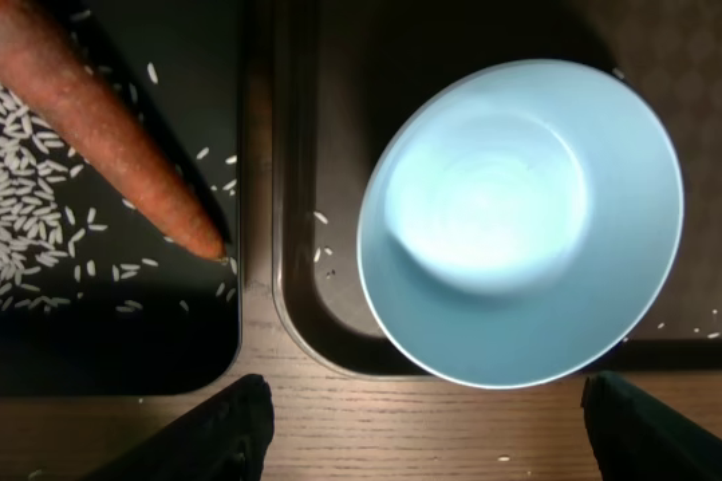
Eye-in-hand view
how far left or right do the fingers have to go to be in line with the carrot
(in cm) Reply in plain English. Should be 11.6 centimetres to the left.
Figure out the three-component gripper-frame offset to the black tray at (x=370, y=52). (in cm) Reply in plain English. Go 2.1 centimetres to the left, 6.4 centimetres up and 11.1 centimetres forward.
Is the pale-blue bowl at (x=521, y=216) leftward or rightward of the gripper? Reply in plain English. Should be right.
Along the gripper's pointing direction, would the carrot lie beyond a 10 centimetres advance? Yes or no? no
